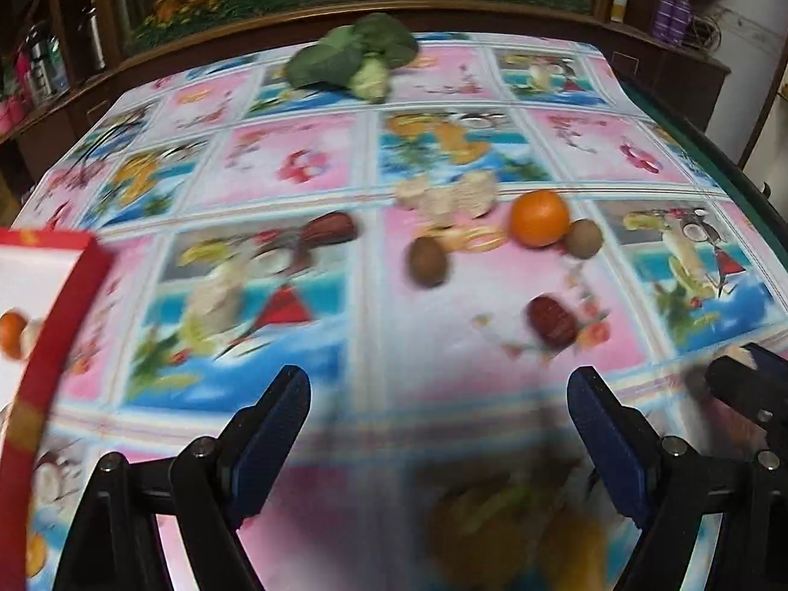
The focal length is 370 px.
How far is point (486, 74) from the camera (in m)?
0.396
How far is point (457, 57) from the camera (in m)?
0.404
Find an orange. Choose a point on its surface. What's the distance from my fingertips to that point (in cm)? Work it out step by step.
Where the fingertips would meet: at (438, 365), depth ≈ 13.1 cm
Orange: at (538, 216), depth ≈ 19.1 cm
Ahead = object depth − fingertip depth = 19.1 − 13.1 = 6.0 cm
Right of the fingertips ≈ 5.3 cm
Down from the fingertips ≈ -6.3 cm
Straight-line distance = √(ahead² + right² + down²) = √(6.0² + 5.3² + (-6.3)²) = 10.2 cm
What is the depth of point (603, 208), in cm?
23.9
